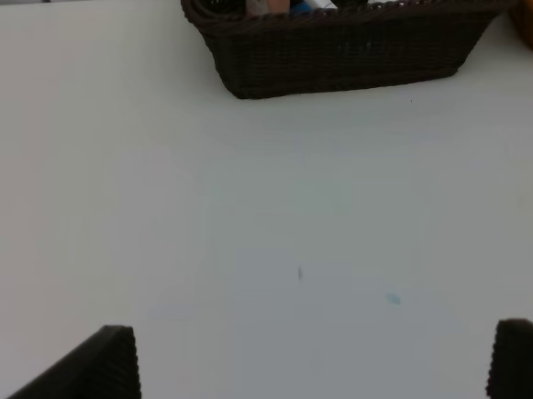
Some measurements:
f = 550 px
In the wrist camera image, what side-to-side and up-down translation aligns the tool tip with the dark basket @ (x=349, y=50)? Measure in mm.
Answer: Right: 41 mm and up: 12 mm.
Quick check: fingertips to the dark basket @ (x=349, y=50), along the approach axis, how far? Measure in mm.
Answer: 377 mm.
